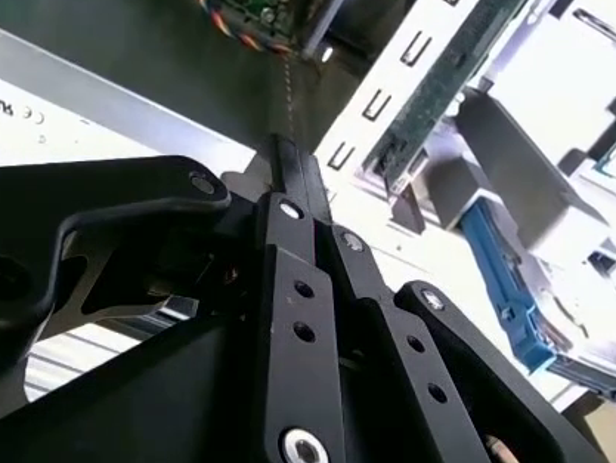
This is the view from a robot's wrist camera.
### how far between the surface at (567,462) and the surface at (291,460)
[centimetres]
The distance is about 4.9 centimetres.

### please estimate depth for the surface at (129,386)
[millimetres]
I'd say 69 millimetres.

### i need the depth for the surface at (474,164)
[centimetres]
Estimated at 39.8 centimetres.

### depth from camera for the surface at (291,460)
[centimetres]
The camera is 6.2 centimetres from the surface at (291,460).

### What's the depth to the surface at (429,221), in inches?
The depth is 17.0 inches.

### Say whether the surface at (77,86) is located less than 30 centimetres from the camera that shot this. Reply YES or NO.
YES

